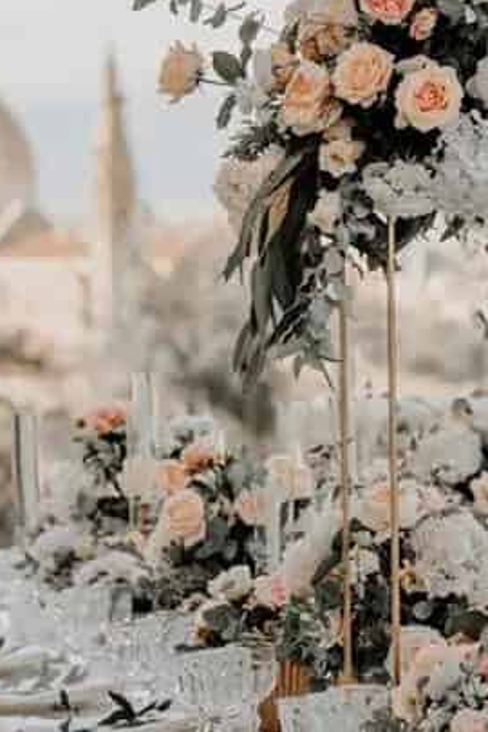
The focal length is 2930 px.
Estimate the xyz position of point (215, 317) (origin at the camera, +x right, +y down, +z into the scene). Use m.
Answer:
(-0.17, -0.30, 17.78)

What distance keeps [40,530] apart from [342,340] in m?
1.86

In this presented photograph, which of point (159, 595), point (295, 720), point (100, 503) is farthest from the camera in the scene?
point (100, 503)

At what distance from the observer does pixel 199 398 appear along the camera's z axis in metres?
17.1

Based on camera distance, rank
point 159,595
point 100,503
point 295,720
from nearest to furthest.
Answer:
point 295,720 < point 159,595 < point 100,503

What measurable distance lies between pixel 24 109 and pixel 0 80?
238mm

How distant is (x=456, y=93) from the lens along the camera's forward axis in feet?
11.4

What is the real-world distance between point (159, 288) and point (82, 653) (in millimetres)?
13058

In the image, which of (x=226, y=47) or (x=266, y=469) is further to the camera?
(x=266, y=469)

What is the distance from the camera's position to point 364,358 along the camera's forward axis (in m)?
16.5

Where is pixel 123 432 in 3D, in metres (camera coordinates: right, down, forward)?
(-0.22, 0.12, 5.43)

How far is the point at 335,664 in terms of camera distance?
3949 millimetres

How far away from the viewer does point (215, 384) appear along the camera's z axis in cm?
1714

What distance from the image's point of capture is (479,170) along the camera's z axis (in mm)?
3474

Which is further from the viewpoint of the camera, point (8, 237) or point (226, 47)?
point (8, 237)

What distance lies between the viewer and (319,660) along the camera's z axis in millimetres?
3965

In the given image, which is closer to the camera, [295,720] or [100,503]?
[295,720]

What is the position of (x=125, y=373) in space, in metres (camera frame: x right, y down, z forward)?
(-0.72, 0.04, 17.79)

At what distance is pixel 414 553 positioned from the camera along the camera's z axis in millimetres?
3882

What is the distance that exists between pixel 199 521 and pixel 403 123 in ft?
3.96

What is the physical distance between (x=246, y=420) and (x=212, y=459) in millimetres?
12536

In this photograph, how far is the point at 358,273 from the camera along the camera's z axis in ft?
12.7

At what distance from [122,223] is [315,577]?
14179 mm
